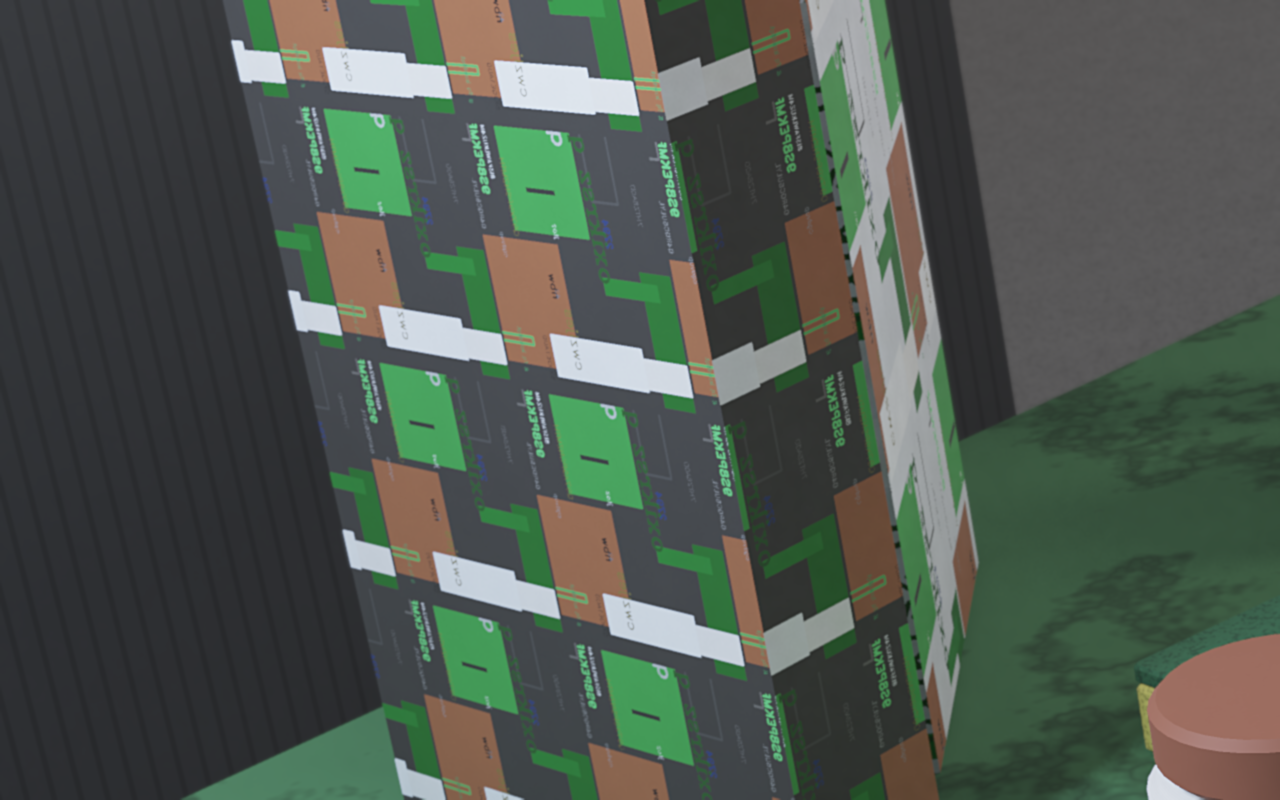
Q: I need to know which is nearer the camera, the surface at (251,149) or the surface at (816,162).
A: Should be the surface at (816,162).
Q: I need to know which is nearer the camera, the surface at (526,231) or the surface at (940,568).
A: Should be the surface at (526,231).
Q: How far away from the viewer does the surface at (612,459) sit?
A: I'd estimate 95.7 cm.
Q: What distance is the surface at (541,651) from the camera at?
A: That's 101.4 cm.
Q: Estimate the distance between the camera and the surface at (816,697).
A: That's 94.9 cm.
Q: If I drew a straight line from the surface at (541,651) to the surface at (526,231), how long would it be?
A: Close to 13.3 cm.
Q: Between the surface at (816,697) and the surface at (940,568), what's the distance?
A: About 16.3 cm.
